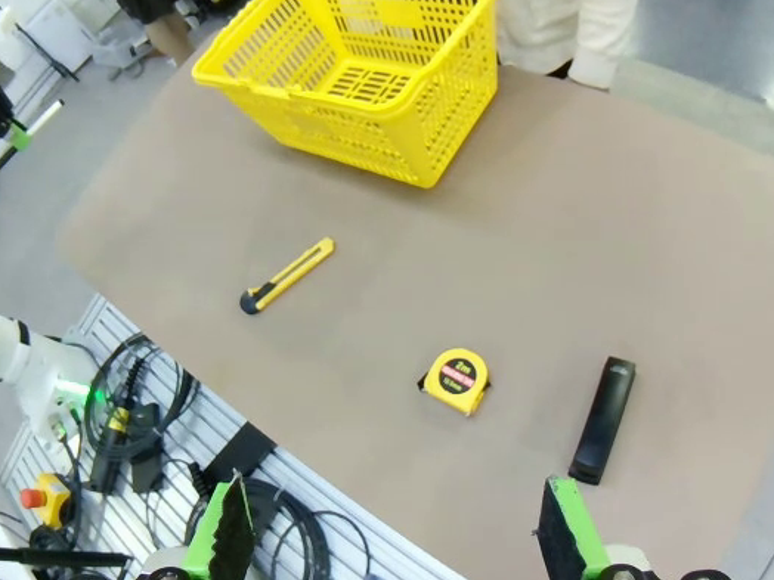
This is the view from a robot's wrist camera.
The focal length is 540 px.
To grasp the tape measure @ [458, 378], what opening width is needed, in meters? Something like 0.060 meters.
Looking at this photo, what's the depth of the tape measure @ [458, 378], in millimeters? The depth is 534 millimeters.
